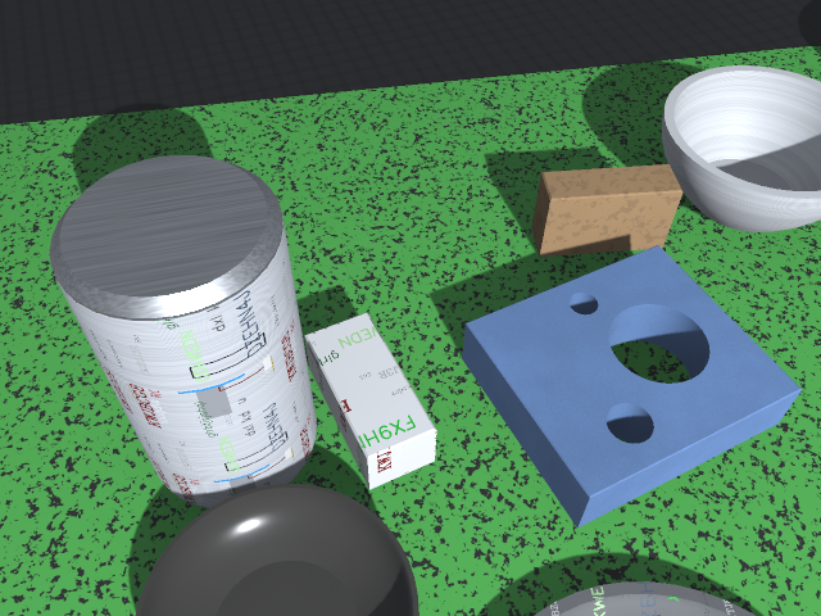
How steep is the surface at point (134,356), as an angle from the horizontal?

90°.

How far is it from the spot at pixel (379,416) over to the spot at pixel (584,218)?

14.3 centimeters.

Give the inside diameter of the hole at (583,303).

1.2 centimeters.

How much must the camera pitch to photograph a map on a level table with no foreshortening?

40°.

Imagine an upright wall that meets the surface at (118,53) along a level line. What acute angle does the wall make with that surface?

90°.

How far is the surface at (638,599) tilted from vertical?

48°.

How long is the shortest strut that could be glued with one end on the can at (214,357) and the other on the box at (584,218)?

13.5 centimeters.

